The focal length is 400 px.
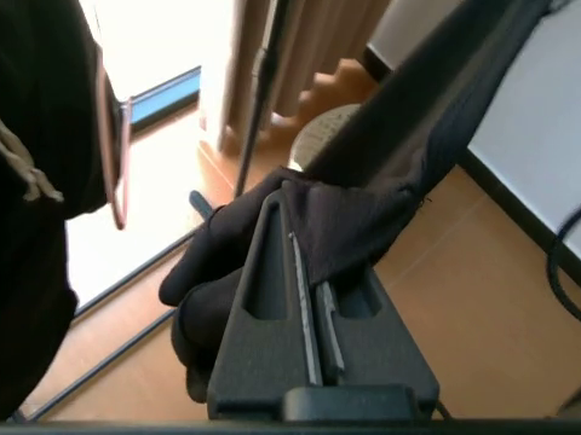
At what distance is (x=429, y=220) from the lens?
1.55m

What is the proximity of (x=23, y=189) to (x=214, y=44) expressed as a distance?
2.735 feet

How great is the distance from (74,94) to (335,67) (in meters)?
1.34

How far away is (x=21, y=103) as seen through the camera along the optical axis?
0.36 metres

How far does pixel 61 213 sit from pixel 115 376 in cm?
82.4

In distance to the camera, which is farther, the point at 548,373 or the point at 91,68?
the point at 548,373

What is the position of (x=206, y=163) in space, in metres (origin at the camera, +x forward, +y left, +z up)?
(1.456, 0.319, 0.202)

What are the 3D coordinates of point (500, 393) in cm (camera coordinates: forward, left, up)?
(132.4, -69.4, -58.5)

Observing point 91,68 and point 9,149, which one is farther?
point 91,68

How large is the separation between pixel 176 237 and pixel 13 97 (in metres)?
0.99

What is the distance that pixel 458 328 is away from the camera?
139.5 cm

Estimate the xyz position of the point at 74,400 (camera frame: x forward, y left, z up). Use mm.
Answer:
(1044, 602, -512)

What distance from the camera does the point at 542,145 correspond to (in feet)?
4.49

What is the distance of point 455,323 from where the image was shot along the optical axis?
4.598ft

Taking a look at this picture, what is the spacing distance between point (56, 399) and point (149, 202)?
655 millimetres

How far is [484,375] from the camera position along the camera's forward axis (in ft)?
4.40

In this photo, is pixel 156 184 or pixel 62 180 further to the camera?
pixel 156 184

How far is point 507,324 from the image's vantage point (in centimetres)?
144.0

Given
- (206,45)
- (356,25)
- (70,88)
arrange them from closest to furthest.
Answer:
(70,88)
(206,45)
(356,25)

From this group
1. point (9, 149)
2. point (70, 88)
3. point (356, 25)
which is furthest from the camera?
point (356, 25)

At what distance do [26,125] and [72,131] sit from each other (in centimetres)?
8.0

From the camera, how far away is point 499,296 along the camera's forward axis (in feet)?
4.86

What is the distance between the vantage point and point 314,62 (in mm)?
1337
